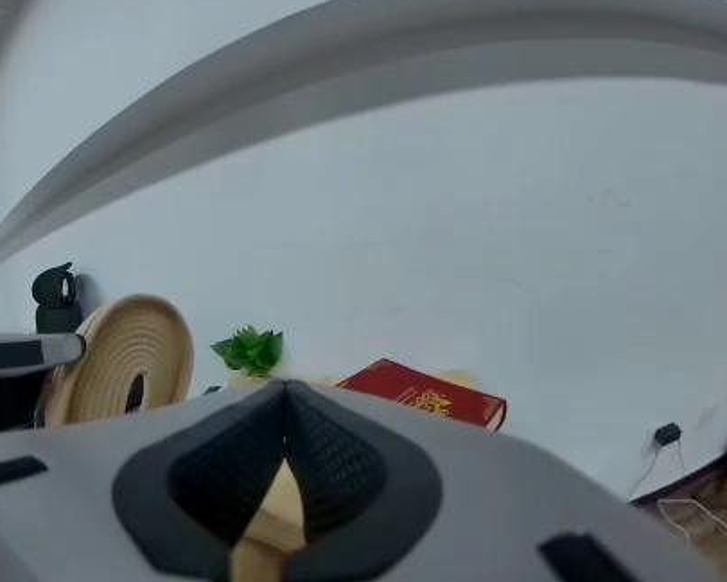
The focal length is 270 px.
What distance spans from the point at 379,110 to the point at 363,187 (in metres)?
0.175

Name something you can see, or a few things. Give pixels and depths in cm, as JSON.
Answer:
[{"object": "lid", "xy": [117, 361], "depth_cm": 18.6}]

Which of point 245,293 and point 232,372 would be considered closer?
point 245,293

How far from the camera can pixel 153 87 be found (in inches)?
15.02

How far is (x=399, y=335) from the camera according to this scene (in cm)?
63.2

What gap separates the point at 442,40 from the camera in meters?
0.460

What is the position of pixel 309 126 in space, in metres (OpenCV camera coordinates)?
(-0.107, -0.373, 0.540)

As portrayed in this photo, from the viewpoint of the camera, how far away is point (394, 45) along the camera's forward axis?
474mm

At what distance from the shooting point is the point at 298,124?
0.540m

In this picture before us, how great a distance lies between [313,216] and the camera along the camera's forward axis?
0.590 m

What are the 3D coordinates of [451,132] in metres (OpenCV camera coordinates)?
(0.198, -0.317, 0.515)

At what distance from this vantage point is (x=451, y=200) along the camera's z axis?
1.807ft

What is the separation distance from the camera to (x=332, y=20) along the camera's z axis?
1.233ft

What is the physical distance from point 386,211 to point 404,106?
0.229 metres

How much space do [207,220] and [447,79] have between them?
68.0 cm

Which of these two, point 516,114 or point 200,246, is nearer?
point 516,114

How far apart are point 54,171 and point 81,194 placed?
0.614 feet

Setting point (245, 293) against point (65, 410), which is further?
point (245, 293)
